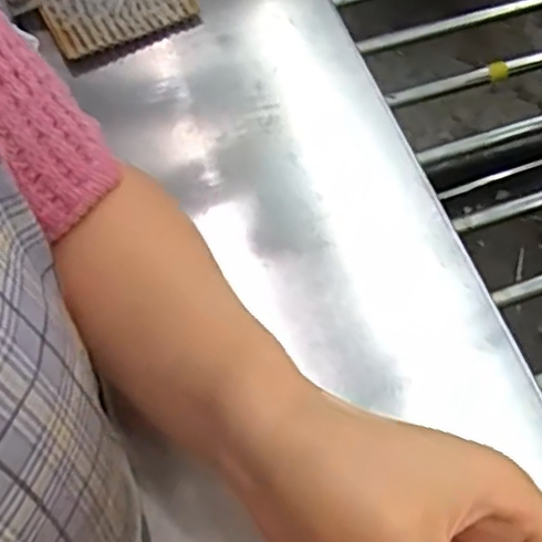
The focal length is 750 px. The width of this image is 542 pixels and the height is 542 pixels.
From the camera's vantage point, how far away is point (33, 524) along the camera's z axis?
277mm

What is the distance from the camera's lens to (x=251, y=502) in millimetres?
282

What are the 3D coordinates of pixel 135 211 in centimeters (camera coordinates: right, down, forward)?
(-6.7, -3.0, 37.8)

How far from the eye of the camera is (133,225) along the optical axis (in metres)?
0.37

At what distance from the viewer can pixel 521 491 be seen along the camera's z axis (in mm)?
257

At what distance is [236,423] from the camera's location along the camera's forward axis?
28.3 centimetres

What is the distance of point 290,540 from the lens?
27.5cm

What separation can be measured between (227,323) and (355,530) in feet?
0.37

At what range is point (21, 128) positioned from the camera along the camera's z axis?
0.998ft

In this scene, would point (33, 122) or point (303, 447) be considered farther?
point (33, 122)

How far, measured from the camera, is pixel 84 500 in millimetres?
305

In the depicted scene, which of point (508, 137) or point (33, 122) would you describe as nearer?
point (33, 122)

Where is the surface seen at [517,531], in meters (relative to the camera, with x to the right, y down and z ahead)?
(0.082, 0.085, 0.255)

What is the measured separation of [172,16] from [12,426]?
41.4cm

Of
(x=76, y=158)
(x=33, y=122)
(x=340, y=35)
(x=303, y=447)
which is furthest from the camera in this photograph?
(x=340, y=35)

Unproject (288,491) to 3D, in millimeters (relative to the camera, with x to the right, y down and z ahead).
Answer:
(6, 72, 259)

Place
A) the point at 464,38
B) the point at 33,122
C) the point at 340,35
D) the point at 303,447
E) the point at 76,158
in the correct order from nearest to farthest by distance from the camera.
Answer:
the point at 303,447 → the point at 33,122 → the point at 76,158 → the point at 340,35 → the point at 464,38

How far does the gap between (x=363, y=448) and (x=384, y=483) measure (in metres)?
0.01

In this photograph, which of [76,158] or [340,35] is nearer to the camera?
[76,158]

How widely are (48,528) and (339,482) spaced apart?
0.357 ft

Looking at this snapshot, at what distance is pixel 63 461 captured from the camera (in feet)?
0.94

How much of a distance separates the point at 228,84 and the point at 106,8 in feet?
0.42

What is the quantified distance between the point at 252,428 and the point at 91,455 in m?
0.07
